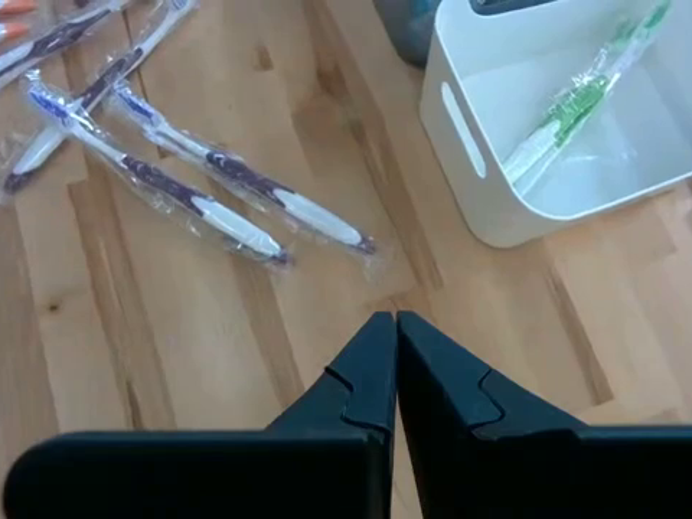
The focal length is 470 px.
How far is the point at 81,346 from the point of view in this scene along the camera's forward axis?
270 millimetres

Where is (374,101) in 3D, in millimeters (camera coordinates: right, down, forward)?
(19, -108, 320)

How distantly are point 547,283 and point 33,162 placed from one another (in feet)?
1.077

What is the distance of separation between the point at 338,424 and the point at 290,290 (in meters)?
0.229

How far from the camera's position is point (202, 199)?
11.43 inches

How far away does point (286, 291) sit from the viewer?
11.25 inches

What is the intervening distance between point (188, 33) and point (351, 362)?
0.318 m

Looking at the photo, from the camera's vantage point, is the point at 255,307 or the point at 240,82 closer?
the point at 255,307

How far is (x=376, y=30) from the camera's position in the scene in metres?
0.334

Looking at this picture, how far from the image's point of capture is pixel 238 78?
317 millimetres

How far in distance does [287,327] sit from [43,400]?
0.455 ft

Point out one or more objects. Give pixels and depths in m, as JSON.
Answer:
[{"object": "table", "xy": [232, 359], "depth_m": 0.274}]

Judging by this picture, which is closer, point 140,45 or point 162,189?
point 162,189

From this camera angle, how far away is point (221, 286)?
0.284m

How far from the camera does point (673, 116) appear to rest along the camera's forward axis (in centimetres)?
32.5

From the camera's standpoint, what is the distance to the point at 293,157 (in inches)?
12.06

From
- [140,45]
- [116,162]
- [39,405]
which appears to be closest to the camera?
[39,405]

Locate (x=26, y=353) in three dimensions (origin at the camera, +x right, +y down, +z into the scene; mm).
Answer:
(-180, 53, 267)
